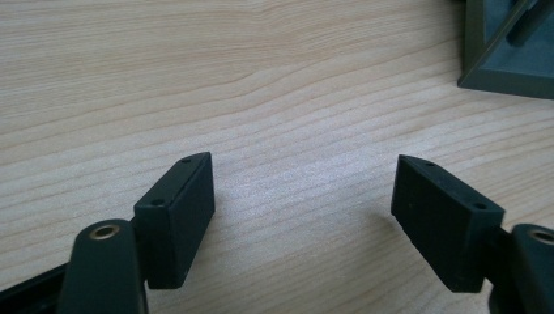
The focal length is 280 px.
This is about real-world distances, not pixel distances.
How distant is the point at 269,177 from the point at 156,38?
0.102 m

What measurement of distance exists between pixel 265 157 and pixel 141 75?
0.250ft

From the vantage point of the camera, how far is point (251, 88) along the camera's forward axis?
14.0 centimetres

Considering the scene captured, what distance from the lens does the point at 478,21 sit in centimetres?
14.8

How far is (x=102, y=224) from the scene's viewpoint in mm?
65

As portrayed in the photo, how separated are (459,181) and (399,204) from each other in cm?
2.1

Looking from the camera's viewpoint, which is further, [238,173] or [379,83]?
[379,83]

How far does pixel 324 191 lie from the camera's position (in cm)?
11.6

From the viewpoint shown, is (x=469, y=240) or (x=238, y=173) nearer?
(x=469, y=240)

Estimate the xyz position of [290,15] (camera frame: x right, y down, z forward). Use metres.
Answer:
(0.008, -0.085, 0.170)

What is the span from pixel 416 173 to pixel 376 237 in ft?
0.128

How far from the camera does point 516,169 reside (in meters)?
0.125

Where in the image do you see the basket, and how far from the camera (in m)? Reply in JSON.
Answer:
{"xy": [510, 64], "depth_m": 0.137}

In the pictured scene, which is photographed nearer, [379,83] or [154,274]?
[154,274]

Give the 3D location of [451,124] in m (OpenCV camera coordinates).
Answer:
(0.084, -0.016, 0.136)

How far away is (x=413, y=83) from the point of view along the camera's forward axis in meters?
0.148

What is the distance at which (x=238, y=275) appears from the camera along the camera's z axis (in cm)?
9.9

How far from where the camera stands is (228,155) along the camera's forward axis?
122 millimetres
